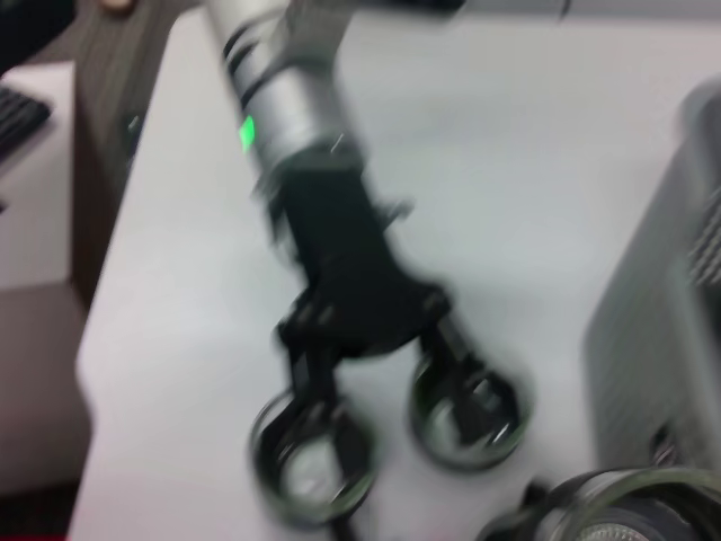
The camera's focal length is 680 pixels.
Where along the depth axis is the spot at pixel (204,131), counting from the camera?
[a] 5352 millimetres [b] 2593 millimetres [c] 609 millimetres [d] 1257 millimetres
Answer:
[c] 609 millimetres
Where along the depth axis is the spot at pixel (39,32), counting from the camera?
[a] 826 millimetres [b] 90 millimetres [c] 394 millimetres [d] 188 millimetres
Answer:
[a] 826 millimetres
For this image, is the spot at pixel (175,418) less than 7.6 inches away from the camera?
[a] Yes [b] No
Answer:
[b] No
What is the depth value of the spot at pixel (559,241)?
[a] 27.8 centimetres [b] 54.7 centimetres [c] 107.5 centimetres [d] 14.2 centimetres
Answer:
[b] 54.7 centimetres
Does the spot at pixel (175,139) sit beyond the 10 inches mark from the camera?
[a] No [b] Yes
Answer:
[b] Yes
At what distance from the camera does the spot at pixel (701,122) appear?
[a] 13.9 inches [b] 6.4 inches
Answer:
[a] 13.9 inches
